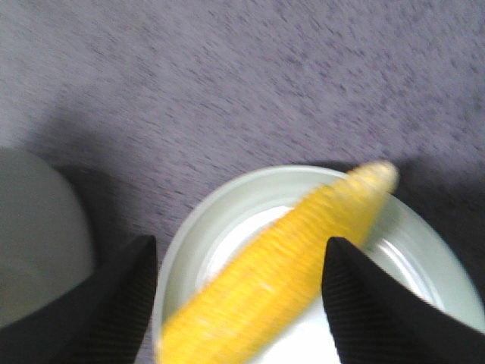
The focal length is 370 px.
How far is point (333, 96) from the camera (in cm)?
26.1
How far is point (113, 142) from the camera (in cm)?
35.5
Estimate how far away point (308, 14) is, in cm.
28.4
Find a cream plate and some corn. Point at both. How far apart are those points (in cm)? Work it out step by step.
Cream plate: at (403, 244), depth ≈ 20.5 cm
Corn: at (271, 280), depth ≈ 20.9 cm
Difference across the image ≈ 7.4 cm
Depth difference = 20.9 - 20.5 = 0.4 cm
Total distance = sqrt(difference across the image^2 + depth difference^2) = sqrt(7.4^2 + 0.4^2) = 7.4 cm
